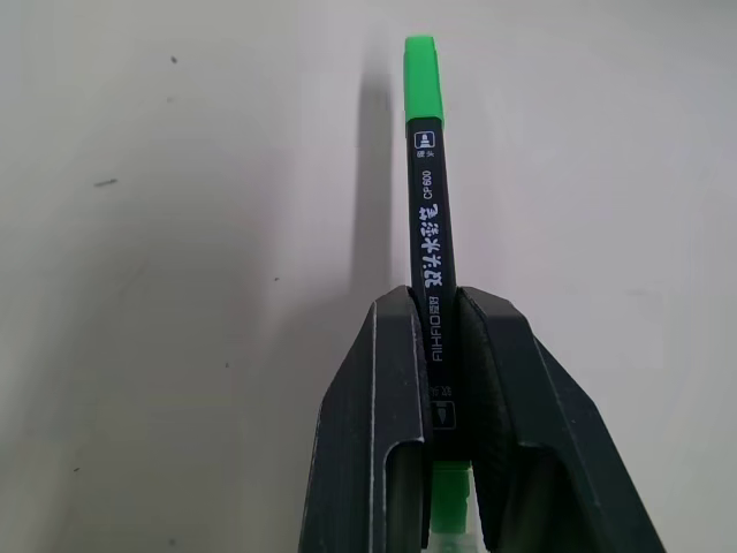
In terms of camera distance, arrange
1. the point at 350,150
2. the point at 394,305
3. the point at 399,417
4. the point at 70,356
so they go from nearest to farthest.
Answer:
the point at 399,417 < the point at 394,305 < the point at 70,356 < the point at 350,150

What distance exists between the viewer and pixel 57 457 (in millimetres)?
103

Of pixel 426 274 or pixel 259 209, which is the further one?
pixel 259 209

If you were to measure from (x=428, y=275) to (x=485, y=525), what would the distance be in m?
0.045

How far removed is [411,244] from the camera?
9.8 cm

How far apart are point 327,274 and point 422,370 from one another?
69 millimetres

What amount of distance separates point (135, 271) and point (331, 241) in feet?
0.181

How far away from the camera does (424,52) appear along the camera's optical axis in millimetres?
123

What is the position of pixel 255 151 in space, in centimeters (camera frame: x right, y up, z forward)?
(-3.5, 4.0, 14.6)

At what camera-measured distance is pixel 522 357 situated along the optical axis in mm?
67

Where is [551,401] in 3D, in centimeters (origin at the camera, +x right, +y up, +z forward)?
(2.5, -1.7, 6.2)

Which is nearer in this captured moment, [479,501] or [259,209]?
[479,501]

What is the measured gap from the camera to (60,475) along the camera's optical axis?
10.1cm

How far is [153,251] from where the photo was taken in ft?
0.416

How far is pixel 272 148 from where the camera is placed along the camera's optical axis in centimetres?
14.8

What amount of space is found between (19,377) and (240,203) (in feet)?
0.233

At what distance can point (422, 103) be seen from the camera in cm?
11.3

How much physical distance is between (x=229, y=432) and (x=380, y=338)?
57mm

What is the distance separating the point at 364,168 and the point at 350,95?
3.3 centimetres

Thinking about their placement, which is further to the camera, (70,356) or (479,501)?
(70,356)

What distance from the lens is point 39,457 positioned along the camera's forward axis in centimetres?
10.2

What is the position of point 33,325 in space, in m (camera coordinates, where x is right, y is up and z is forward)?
(-0.083, -0.012, 0.113)

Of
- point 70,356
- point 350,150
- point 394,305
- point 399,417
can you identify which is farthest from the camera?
point 350,150
